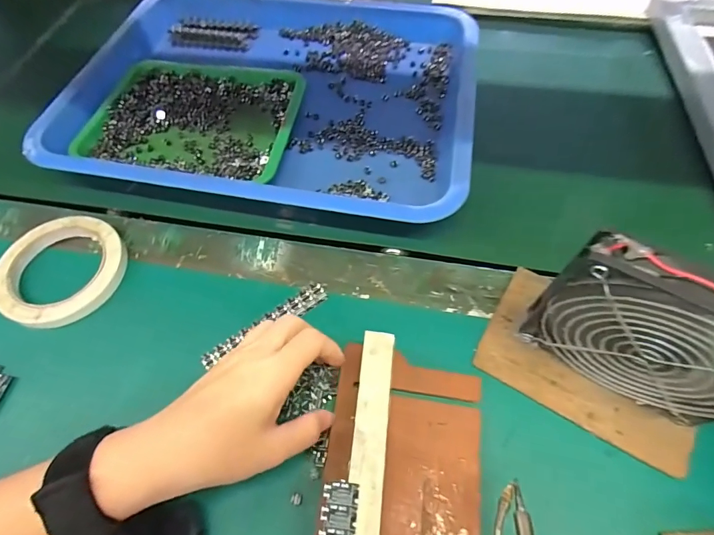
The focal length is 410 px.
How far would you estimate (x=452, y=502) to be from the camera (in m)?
0.261

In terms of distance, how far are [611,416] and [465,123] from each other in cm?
27.5

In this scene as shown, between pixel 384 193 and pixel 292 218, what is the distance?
0.091 metres

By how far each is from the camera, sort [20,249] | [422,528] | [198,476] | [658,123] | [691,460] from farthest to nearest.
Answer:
1. [658,123]
2. [20,249]
3. [691,460]
4. [422,528]
5. [198,476]

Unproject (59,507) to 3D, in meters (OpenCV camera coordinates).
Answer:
(-0.136, 0.109, 0.182)

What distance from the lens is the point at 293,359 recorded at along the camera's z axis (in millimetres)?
251

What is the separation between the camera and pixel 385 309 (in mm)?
333

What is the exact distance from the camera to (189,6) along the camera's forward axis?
1.782 ft

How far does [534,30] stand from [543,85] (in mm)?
113

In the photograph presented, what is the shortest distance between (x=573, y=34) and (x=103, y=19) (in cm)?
69.2

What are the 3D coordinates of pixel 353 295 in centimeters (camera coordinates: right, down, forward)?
(-0.4, 2.3, 33.9)

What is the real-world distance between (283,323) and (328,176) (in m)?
0.180

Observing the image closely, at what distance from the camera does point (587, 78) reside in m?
0.510

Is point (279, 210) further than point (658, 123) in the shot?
No

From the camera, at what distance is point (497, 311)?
1.079 feet

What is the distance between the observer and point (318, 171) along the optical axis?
406mm

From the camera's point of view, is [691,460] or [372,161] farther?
[372,161]

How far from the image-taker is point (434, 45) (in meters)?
0.522

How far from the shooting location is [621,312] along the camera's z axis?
22.9 centimetres

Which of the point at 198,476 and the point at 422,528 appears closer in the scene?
the point at 198,476

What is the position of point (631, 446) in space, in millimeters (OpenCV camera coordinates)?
(183, 120, 283)

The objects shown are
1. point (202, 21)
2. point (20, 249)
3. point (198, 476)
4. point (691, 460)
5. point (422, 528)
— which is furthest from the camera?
point (202, 21)

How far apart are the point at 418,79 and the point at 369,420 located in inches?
15.74
